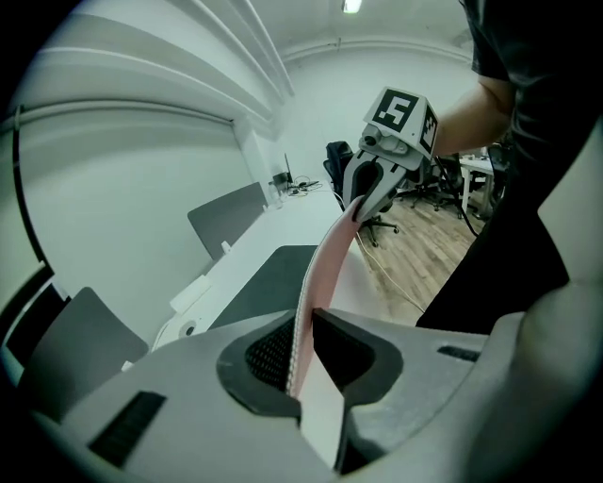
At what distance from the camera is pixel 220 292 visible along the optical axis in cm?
40.1

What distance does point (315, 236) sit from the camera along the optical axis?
0.552 metres

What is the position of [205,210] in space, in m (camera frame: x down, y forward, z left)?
(-0.130, 0.559, 0.435)

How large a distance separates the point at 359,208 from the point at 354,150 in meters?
2.585

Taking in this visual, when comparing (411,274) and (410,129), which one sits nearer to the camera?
(410,129)

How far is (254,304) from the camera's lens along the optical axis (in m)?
0.328

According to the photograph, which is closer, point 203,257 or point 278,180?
point 203,257

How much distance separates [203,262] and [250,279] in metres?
0.576

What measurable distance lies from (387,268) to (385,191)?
128.8 centimetres

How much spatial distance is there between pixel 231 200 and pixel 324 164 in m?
1.585

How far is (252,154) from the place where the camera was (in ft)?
4.717

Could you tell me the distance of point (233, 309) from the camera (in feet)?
1.067

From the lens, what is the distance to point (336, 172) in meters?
1.755

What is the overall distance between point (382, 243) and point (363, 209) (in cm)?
158.0

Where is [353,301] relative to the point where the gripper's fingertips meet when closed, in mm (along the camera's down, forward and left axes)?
(70, 155, -93)

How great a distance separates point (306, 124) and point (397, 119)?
2.618 meters

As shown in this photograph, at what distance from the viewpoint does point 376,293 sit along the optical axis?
0.263 metres

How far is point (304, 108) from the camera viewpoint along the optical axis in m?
1.884

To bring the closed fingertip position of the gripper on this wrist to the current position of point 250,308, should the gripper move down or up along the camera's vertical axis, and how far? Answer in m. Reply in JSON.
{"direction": "down", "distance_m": 0.115}

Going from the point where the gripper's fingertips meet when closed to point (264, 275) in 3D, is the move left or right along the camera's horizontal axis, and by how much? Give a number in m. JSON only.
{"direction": "left", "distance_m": 0.127}

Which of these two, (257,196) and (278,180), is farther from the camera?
(278,180)

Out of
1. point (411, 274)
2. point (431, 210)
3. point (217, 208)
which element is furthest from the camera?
point (431, 210)

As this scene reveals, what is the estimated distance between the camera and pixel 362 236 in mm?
1789

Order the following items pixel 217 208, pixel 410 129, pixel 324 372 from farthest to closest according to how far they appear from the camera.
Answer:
1. pixel 217 208
2. pixel 324 372
3. pixel 410 129

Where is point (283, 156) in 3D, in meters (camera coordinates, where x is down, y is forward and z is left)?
(-1.490, 2.308, 0.358)

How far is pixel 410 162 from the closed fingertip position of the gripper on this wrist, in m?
0.213

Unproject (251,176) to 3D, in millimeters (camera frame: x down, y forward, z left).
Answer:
(-750, 1557, 619)
